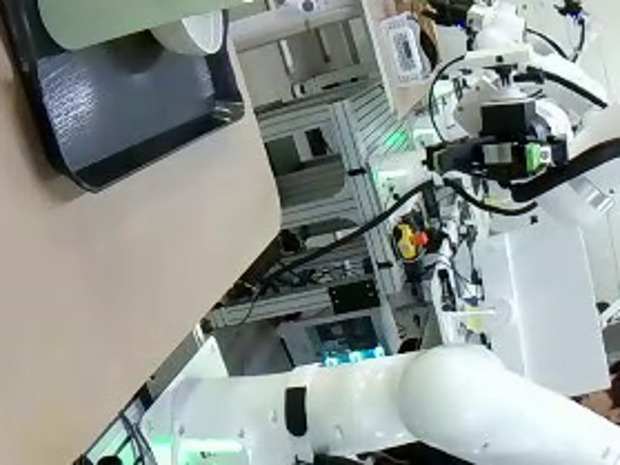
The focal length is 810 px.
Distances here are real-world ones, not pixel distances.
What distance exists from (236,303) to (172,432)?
165.8 centimetres

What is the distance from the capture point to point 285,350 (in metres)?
3.40

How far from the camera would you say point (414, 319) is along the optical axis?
9.107 ft

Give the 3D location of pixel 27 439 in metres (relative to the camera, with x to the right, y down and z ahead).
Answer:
(-0.187, 0.134, 0.497)

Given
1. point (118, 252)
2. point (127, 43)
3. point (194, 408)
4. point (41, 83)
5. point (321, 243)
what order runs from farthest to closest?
point (321, 243), point (194, 408), point (127, 43), point (118, 252), point (41, 83)

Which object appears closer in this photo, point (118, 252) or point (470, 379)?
point (118, 252)

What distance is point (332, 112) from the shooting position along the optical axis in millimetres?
2552

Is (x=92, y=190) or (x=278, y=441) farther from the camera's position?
(x=278, y=441)

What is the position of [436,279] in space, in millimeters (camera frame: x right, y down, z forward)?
(395, 142, 2486)

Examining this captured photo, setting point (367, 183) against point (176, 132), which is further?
point (367, 183)

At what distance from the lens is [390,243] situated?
2426 mm

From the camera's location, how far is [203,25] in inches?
30.72

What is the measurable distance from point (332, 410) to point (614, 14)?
413.1cm

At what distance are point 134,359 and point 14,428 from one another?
0.17 m

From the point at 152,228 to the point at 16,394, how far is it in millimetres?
253

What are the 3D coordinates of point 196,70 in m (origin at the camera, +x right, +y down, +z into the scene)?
(-0.125, -0.181, 0.881)

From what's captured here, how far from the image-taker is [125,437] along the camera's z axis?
0.86m

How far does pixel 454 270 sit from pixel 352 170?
48.5 centimetres

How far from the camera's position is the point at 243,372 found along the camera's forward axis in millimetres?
2946

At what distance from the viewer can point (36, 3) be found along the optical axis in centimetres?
60.4

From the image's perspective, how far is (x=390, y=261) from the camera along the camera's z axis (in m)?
2.42

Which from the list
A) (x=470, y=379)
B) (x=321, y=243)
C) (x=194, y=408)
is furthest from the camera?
(x=321, y=243)

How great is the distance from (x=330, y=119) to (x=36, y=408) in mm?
2112
